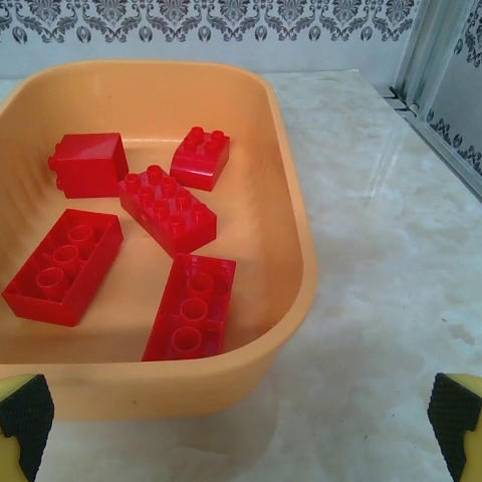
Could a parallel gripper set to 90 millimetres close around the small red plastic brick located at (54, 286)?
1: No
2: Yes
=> 2
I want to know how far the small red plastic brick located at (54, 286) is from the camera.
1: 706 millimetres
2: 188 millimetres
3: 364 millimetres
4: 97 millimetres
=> 2
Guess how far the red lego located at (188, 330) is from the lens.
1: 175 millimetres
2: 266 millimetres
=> 1
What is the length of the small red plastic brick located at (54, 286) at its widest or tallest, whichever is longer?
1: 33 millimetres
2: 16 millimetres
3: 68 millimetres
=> 3
